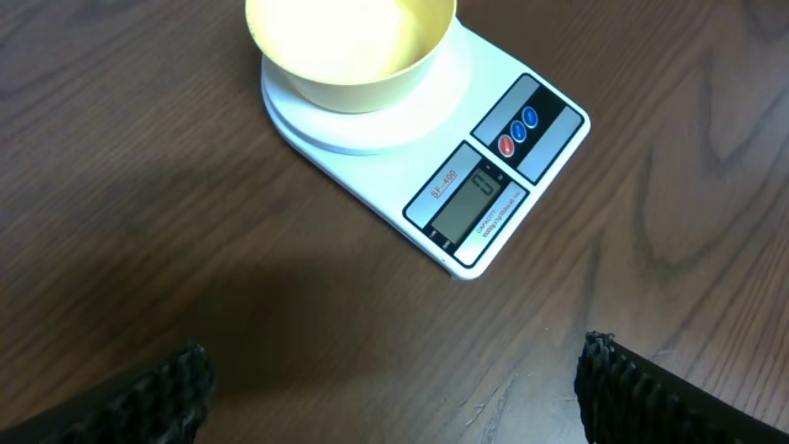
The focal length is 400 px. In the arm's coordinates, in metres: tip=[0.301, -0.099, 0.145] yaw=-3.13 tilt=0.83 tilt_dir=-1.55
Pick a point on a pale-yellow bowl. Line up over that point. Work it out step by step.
Pale-yellow bowl: at (351, 43)
Where the gripper would land: (397, 373)
Gap right in the image ≈ -0.031 m
Gap up in the image ≈ 0.202 m
Image right, in the arm's axes = (cos(yaw), sin(yaw)) = (cos(-3.13), sin(-3.13)) = (-1.000, -0.012)
Image up, in the arm's axes = (-sin(yaw), cos(yaw)) = (0.012, -1.000)
Move = gap right · image right + gap up · image up = -0.031 · (-1.000, -0.012) + 0.202 · (0.012, -1.000) = (0.033, -0.202) m
Goal = tip + move = (0.301, -0.099) + (0.033, -0.202) = (0.334, -0.301) m
Length of the move = √(0.033² + (-0.202)²) = 0.205 m
Lined up before moving (within 0.02 m)? 0.205 ≥ 0.02, so no
